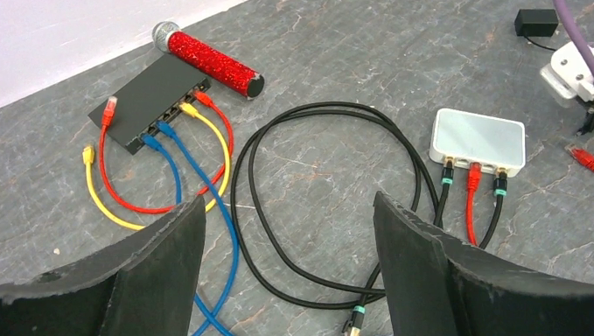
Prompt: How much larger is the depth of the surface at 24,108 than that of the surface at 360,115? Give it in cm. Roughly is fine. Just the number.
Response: 11

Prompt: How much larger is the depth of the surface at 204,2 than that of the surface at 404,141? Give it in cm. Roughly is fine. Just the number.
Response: 20

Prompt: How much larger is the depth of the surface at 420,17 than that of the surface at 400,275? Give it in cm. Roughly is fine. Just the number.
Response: 51

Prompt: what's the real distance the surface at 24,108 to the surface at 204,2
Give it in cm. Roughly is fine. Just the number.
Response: 36

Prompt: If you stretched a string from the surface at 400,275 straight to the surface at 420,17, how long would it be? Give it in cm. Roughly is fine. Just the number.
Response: 61

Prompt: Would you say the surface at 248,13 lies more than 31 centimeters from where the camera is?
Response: Yep.

